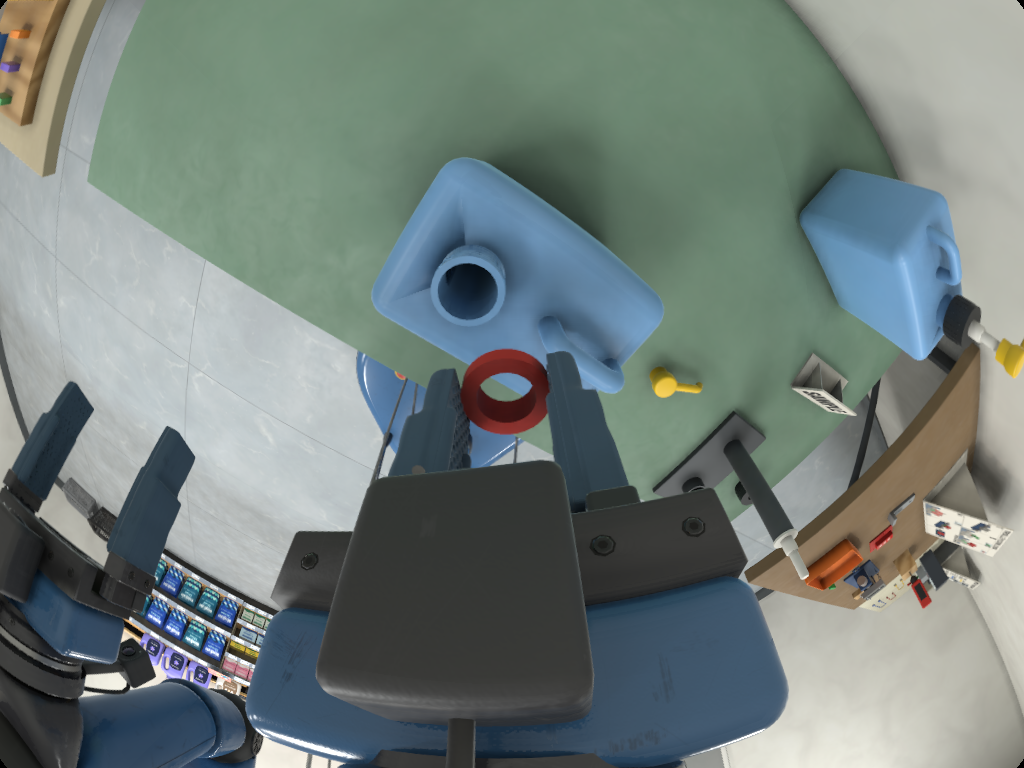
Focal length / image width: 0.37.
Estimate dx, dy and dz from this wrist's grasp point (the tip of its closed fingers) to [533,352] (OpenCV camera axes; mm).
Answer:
(16, -22, 82)

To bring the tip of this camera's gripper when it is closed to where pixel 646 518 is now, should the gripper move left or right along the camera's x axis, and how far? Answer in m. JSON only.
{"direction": "right", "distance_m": 0.028}

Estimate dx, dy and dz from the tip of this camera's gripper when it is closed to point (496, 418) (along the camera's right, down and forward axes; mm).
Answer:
(-4, 13, 3)

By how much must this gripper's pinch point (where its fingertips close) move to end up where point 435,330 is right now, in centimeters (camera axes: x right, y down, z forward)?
(-4.5, -3.5, 7.2)

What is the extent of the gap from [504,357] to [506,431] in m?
0.04

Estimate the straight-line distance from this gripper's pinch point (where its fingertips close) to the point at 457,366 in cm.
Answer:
29.1

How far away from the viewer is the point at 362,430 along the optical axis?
143.8cm

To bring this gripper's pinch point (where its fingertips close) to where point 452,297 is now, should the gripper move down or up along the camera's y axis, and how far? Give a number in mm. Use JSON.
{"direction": "up", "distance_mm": 52}

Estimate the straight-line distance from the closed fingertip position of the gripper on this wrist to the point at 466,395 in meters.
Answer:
0.02

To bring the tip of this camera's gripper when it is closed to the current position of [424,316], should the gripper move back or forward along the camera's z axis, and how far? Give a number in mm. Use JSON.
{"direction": "forward", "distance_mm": 67}

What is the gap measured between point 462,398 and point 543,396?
33 mm

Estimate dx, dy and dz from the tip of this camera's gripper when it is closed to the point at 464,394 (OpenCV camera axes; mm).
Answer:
(-16, 2, -6)

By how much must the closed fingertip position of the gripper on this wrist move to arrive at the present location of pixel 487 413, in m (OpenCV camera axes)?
(-0.008, 0.010, 0.002)

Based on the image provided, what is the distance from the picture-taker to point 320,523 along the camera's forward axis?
178.7 centimetres

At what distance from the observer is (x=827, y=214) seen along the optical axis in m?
0.29

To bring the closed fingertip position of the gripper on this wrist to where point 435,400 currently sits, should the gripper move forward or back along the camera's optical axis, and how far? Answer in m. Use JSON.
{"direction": "back", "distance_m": 0.025}

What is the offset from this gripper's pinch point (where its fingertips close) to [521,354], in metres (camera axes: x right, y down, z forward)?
(0.006, -0.013, -0.010)

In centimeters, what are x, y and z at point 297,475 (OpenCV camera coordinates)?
(-102.0, 43.5, 158.8)

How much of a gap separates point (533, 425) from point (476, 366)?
0.04 m

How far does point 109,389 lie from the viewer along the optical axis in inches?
51.42
